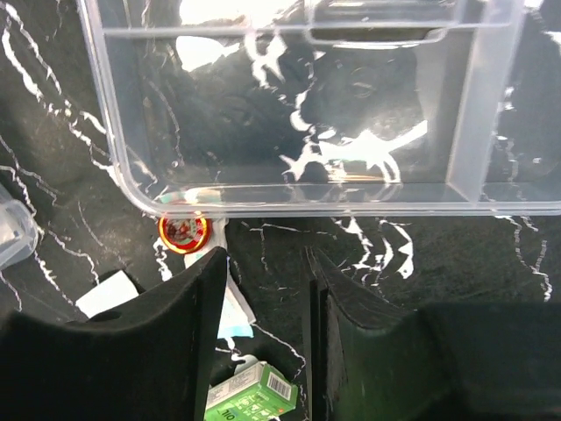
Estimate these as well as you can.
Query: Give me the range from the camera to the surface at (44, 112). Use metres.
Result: Estimated at 0.154 m.
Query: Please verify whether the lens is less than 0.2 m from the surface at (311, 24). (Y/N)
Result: Y
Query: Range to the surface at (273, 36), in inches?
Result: 5.5 in from the camera.
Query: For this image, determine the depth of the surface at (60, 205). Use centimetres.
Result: It's about 17.4 cm away.
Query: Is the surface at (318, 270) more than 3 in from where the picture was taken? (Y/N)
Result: Y
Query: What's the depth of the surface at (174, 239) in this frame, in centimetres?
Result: About 16.5 cm.
